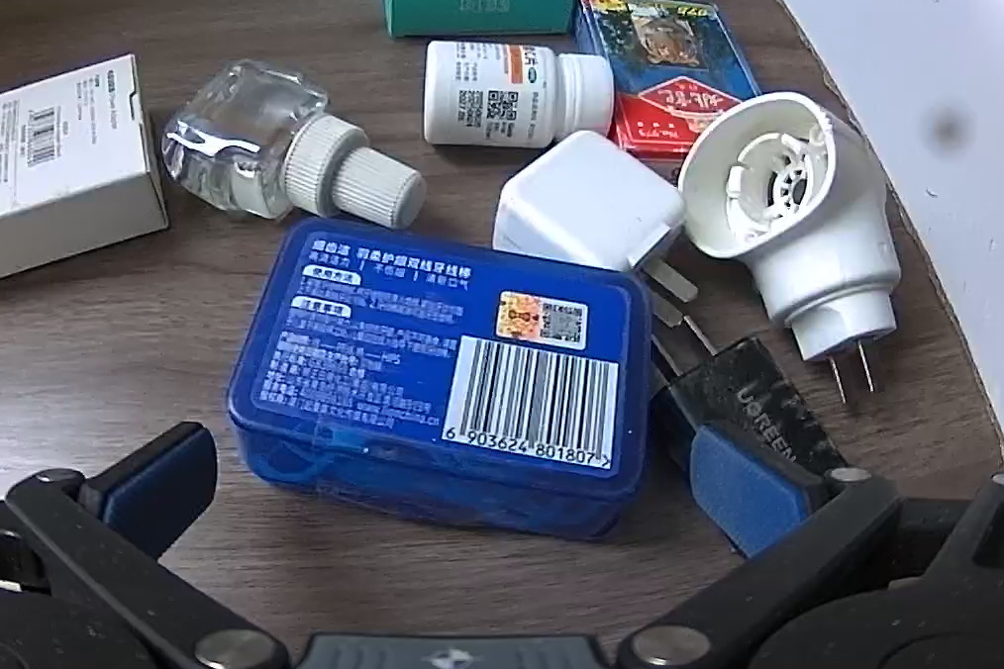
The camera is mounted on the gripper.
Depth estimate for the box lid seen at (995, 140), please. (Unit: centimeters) 27.1cm
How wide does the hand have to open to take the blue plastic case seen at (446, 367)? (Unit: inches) 3.5in
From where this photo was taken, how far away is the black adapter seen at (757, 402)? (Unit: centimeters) 16.9cm
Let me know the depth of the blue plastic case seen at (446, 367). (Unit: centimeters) 15.4cm
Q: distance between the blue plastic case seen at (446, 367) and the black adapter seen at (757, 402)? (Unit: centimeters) 7.9cm
